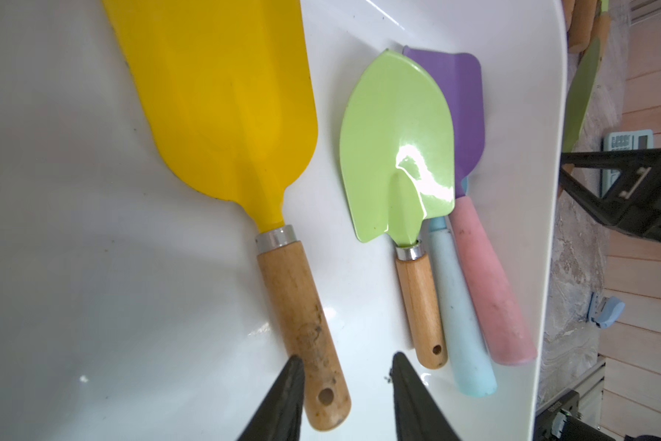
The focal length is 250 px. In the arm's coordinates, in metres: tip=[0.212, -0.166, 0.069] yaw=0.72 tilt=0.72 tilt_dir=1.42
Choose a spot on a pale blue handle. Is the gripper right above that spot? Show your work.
Pale blue handle: at (468, 355)
Where the gripper would land: (325, 345)
Error right in the picture ≈ 0.100 m
Error up in the picture ≈ -0.030 m
Picture right, in the arm's axes = (cos(yaw), sin(yaw)) = (cos(0.72), sin(0.72)) = (0.752, 0.659)
Picture up, in the arm's axes = (-sin(yaw), cos(yaw)) = (-0.659, 0.752)
Move = error right × picture right + error up × picture up = 0.100 × (0.752, 0.659) + (-0.030) × (-0.659, 0.752) = (0.095, 0.043) m
Goal = tip + move = (0.212, -0.166) + (0.095, 0.043) = (0.307, -0.123) m
Length of the move = √(0.095² + 0.043²) = 0.104 m
Lined up (within 0.02 m)? 0.104 ≥ 0.02, so no
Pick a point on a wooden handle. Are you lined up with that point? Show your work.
Wooden handle: at (284, 266)
Where the gripper would land: (325, 345)
Error right in the picture ≈ -0.015 m
Error up in the picture ≈ 0.033 m
Picture right, in the arm's axes = (cos(yaw), sin(yaw)) = (cos(0.72), sin(0.72)) = (0.752, 0.659)
Picture up, in the arm's axes = (-sin(yaw), cos(yaw)) = (-0.659, 0.752)
Move = error right × picture right + error up × picture up = -0.015 × (0.752, 0.659) + 0.033 × (-0.659, 0.752) = (-0.033, 0.015) m
Goal = tip + move = (0.212, -0.166) + (-0.033, 0.015) = (0.179, -0.151) m
Length of the move = √((-0.033)² + 0.015²) = 0.036 m
Lined up (within 0.02 m)? 0.036 ≥ 0.02, so no
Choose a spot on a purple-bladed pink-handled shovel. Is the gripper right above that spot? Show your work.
Purple-bladed pink-handled shovel: at (456, 72)
Where the gripper would land: (325, 345)
Error right in the picture ≈ 0.112 m
Error up in the picture ≈ 0.149 m
Picture right, in the arm's axes = (cos(yaw), sin(yaw)) = (cos(0.72), sin(0.72)) = (0.752, 0.659)
Picture up, in the arm's axes = (-sin(yaw), cos(yaw)) = (-0.659, 0.752)
Move = error right × picture right + error up × picture up = 0.112 × (0.752, 0.659) + 0.149 × (-0.659, 0.752) = (-0.014, 0.186) m
Goal = tip + move = (0.212, -0.166) + (-0.014, 0.186) = (0.198, 0.020) m
Length of the move = √((-0.014)² + 0.186²) = 0.187 m
Lined up (within 0.02 m)? 0.187 ≥ 0.02, so no
